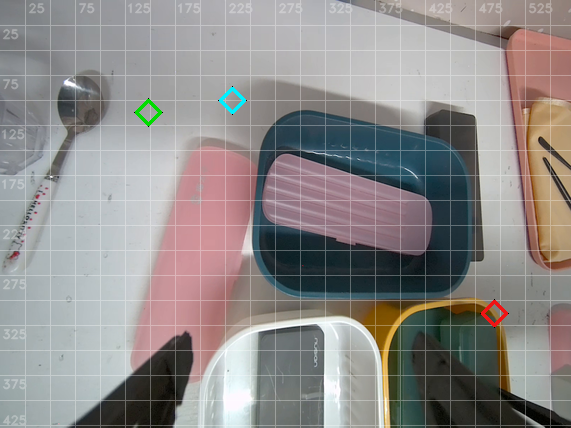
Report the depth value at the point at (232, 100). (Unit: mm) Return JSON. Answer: {"answer_mm": 284}
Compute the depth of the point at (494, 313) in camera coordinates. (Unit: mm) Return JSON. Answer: {"answer_mm": 260}
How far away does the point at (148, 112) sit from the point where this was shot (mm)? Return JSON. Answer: {"answer_mm": 264}
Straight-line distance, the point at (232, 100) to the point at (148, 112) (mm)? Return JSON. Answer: {"answer_mm": 89}
